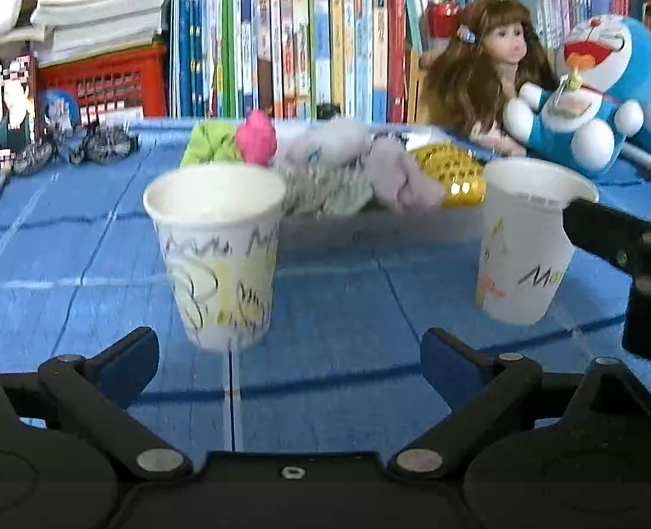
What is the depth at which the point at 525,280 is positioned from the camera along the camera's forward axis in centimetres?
25.1

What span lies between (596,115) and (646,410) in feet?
1.654

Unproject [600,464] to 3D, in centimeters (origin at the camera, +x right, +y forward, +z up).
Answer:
(4.3, 5.5, -3.2)

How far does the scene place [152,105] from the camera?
56.4 centimetres

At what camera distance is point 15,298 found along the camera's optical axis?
0.869 ft

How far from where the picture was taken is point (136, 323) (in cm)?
25.9

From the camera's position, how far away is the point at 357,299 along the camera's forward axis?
0.956 feet

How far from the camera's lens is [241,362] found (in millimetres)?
241

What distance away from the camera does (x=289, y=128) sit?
1.517 feet

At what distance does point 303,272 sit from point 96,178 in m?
0.290

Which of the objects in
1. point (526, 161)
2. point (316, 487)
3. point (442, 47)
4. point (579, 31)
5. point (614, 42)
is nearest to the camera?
point (316, 487)

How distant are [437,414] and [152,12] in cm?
57.4

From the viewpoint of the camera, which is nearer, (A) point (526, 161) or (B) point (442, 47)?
(A) point (526, 161)

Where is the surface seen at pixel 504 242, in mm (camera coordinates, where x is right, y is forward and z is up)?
(106, 249, 11)

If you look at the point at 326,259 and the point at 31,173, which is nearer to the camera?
the point at 326,259

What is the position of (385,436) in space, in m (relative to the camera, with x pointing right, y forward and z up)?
(0.030, 0.202, -0.083)

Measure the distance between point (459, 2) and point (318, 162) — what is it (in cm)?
44.9

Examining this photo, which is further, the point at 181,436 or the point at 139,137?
the point at 139,137

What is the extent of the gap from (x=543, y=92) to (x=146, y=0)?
0.567 m

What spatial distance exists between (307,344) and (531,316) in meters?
0.146

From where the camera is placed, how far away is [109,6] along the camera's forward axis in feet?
1.539

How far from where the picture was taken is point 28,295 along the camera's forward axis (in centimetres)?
27.0

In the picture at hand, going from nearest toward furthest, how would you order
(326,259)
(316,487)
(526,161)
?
(316,487) < (526,161) < (326,259)
